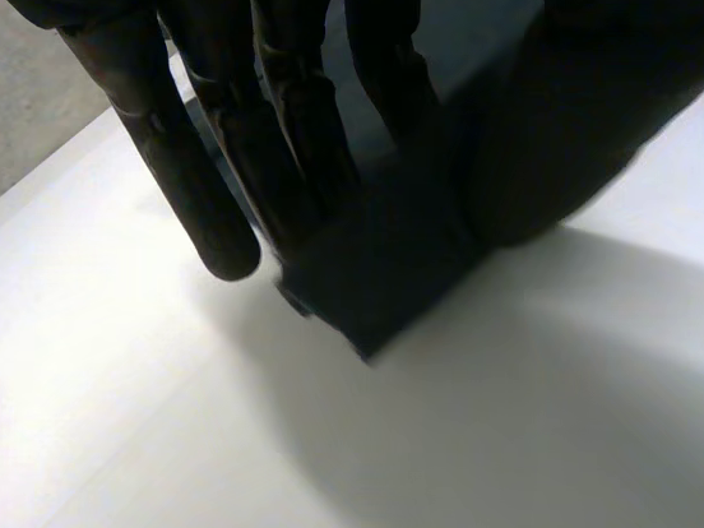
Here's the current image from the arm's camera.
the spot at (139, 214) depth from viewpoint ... 27.7 cm
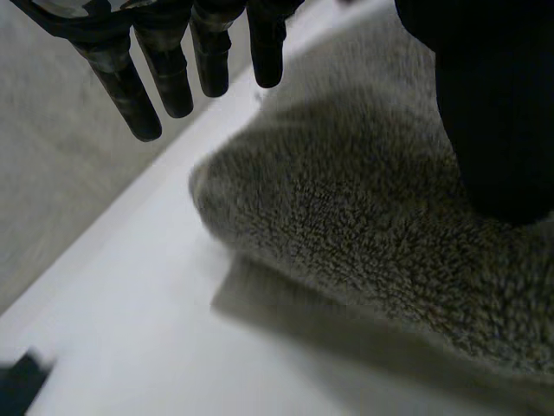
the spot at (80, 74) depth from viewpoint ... 53.9 cm
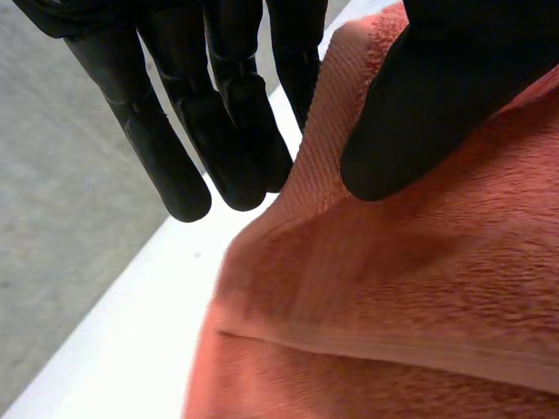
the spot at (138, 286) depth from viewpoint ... 40.2 cm
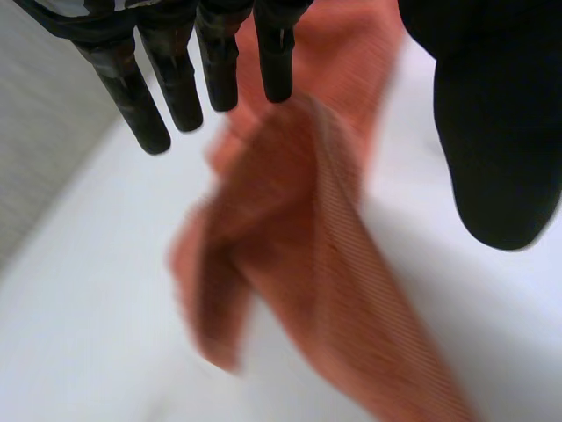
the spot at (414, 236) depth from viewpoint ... 22.9 cm
